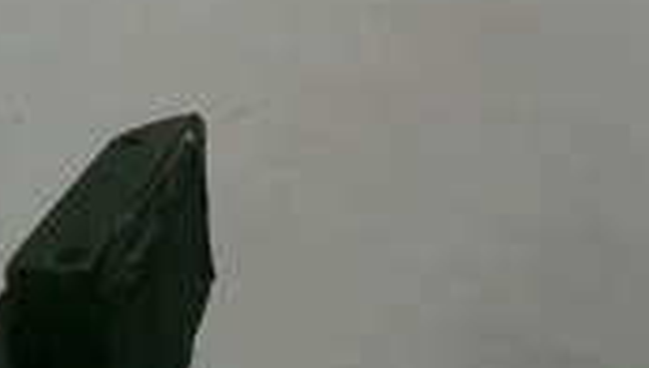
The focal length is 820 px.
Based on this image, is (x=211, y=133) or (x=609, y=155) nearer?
(x=609, y=155)

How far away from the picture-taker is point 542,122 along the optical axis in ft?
0.545

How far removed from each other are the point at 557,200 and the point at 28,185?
4.50 inches

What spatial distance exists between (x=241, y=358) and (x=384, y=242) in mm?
35

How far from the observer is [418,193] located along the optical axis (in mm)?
164

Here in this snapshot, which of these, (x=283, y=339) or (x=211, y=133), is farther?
(x=211, y=133)

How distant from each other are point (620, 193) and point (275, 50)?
84 millimetres

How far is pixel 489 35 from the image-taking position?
7.05 inches

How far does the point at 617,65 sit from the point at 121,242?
0.417 ft

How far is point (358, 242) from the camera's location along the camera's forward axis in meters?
0.162

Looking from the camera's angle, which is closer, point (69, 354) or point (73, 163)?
point (69, 354)

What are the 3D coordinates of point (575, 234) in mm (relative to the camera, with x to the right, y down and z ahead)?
(48, 9, 153)

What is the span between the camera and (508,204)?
0.521 feet

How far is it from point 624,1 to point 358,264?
8.4 centimetres

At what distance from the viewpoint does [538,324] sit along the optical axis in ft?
0.481

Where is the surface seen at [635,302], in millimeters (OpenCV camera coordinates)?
(56, 21, 145)

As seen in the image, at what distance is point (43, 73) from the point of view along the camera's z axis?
0.661 feet

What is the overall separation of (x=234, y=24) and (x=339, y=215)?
6.0 centimetres

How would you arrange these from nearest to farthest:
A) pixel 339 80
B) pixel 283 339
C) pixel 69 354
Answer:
pixel 69 354 → pixel 283 339 → pixel 339 80

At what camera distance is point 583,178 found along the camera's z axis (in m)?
0.158

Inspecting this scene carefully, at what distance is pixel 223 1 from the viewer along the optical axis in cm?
20.1

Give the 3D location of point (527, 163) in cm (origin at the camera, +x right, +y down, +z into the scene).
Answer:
(4.1, -0.4, 16.2)

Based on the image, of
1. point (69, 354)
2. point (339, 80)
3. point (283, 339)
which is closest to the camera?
point (69, 354)
